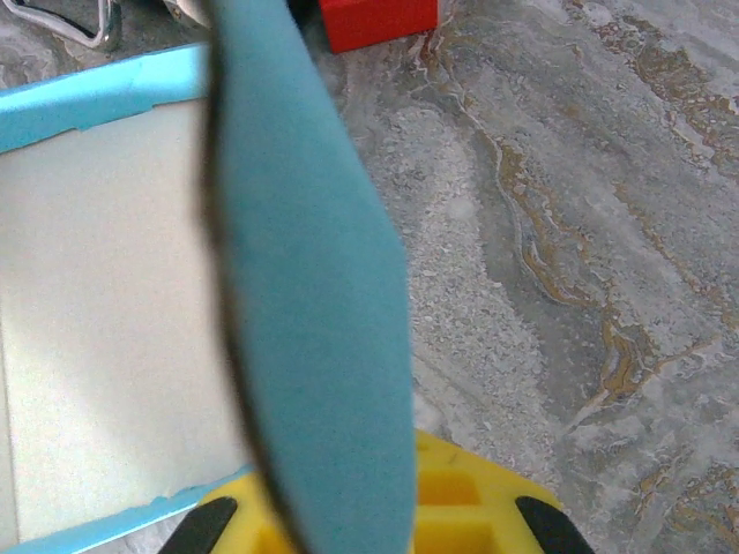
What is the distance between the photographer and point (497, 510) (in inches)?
2.37

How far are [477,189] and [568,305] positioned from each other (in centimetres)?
6.6

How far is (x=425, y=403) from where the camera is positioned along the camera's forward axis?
18.1 cm

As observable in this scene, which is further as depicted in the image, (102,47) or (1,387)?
(102,47)

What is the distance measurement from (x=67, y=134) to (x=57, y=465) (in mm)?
174

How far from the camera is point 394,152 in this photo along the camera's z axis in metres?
0.223

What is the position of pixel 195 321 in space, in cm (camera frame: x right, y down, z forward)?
(-8.0, 2.0, 20.6)

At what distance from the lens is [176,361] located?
202 millimetres

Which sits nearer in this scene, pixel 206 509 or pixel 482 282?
pixel 206 509

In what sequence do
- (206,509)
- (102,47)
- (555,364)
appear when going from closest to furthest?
(206,509) < (555,364) < (102,47)

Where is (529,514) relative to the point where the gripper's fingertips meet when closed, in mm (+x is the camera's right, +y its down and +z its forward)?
(20, -4, -34)

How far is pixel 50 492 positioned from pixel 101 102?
0.196 meters

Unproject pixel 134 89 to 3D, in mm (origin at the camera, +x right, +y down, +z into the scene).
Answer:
(-128, -102, 242)

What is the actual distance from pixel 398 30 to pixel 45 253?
218mm

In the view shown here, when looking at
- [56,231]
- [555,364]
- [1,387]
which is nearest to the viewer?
[555,364]

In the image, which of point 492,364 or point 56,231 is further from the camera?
point 56,231

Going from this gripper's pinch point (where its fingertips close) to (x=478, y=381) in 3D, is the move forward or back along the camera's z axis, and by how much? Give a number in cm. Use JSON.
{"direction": "forward", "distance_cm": 8.8}

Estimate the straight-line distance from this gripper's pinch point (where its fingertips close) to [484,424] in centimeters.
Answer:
9.6

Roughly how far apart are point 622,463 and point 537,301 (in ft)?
0.222

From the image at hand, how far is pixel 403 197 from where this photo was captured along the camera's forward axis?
0.214 meters

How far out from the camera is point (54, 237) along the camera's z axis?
22.9 centimetres

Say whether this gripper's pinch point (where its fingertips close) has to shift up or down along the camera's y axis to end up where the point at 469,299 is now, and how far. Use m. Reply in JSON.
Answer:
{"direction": "up", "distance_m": 0.026}

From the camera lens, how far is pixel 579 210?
0.201m

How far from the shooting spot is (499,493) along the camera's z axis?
0.064m

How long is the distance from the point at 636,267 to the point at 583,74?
0.342 feet

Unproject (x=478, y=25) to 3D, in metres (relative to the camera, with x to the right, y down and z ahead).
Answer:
(0.059, -0.137, 0.244)

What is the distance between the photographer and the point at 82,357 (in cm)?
20.9
